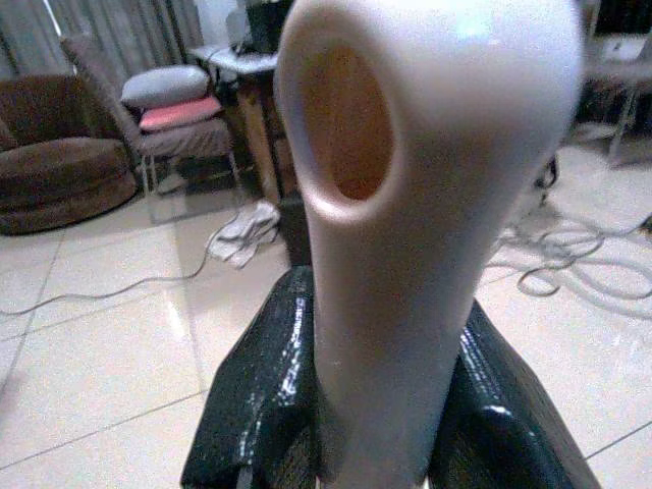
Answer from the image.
What is the depth value of the spot at column 133, row 425 in centimetres? Roughly is fine. Tell me briefly.
Answer:
About 100 centimeters.
Distance, the spot at column 358, row 466 to the spot at column 133, row 425 in centimetres? Roughly is fine. Tell me briefly.
Answer:
Looks like 113 centimeters.
What is the depth value of the spot at column 614, row 417 in centimetres? Roughly is fine. Tell me briefly.
Answer:
Roughly 88 centimeters from the viewpoint.
